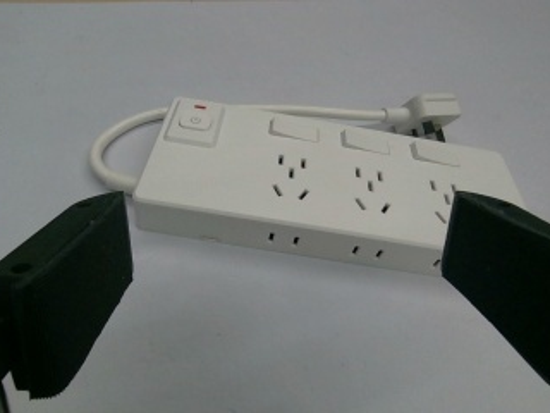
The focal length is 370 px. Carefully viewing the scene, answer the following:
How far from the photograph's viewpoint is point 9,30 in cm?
28.9

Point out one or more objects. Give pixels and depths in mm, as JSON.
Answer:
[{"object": "plug", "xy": [430, 110], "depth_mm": 252}, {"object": "white power strip", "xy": [320, 195], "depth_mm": 197}]

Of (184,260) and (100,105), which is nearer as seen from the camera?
(184,260)

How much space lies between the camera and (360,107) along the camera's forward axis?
0.969 ft

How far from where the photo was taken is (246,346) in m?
0.166

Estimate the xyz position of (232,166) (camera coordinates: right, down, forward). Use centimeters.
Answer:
(-2.3, -2.2, 20.0)

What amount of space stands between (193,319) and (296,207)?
7.3 cm

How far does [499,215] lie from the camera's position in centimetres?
8.3

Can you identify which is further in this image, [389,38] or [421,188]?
[389,38]

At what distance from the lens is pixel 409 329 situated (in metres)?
0.184

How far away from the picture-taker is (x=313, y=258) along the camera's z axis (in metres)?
0.201

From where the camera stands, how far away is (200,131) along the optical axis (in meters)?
0.210

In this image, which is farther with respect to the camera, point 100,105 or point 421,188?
point 100,105

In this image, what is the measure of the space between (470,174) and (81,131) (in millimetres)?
241

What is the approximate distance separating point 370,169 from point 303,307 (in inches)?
3.44

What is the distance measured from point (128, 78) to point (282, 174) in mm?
155

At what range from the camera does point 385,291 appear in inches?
7.69

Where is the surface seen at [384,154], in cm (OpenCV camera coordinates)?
(6.5, -3.1, 22.5)
